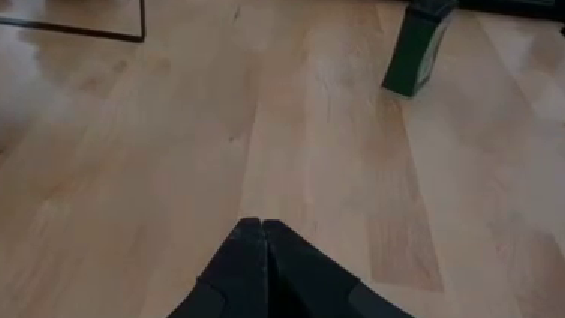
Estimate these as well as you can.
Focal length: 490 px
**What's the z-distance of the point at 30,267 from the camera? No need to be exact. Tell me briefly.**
The estimated depth of the point at 30,267 from the camera is 0.27 metres.

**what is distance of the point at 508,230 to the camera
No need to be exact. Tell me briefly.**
Measured from the camera, the point at 508,230 is 0.36 metres away.

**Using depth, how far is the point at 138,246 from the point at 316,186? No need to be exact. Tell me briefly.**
The point at 316,186 lies at a distance from the point at 138,246 of about 0.14 metres.

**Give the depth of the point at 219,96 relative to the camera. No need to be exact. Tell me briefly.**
Along the camera's viewing axis, the point at 219,96 is 0.43 metres out.

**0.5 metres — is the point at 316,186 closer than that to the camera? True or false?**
True.

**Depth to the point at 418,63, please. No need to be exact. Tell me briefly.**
Measured from the camera, the point at 418,63 is 0.45 metres away.

